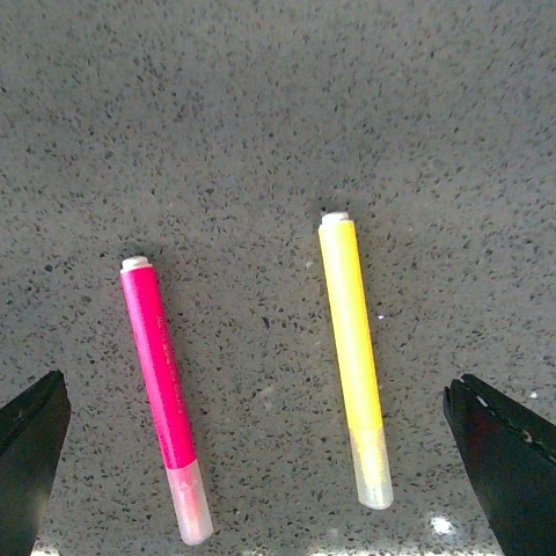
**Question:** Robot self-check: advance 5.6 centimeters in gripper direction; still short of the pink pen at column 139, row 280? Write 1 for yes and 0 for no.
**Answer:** 1

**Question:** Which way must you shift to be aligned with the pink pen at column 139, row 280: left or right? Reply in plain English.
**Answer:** Relative to the end effector, the pink pen at column 139, row 280 falls on the left.

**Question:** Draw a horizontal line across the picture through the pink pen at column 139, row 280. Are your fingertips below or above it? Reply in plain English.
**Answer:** The fingertips appear below the pink pen at column 139, row 280 in the picture.

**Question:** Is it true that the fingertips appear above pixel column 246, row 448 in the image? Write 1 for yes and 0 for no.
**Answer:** 1.

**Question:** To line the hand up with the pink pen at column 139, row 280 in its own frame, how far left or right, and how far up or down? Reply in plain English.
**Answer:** The sideways and vertical offset from the gripper's axis to the pink pen at column 139, row 280 is 3.9 centimeters left and 3.0 centimeters down.

